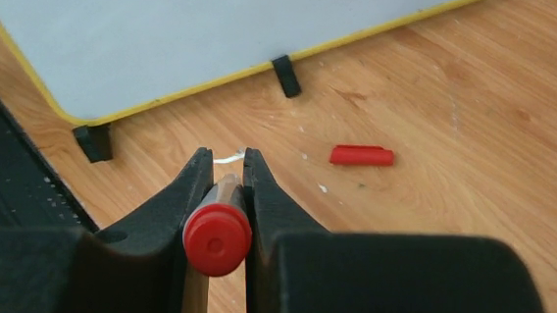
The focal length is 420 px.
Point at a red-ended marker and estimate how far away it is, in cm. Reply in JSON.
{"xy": [218, 227], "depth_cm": 7.3}
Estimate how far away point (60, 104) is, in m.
0.316
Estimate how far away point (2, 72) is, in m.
0.415
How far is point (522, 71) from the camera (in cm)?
28.8
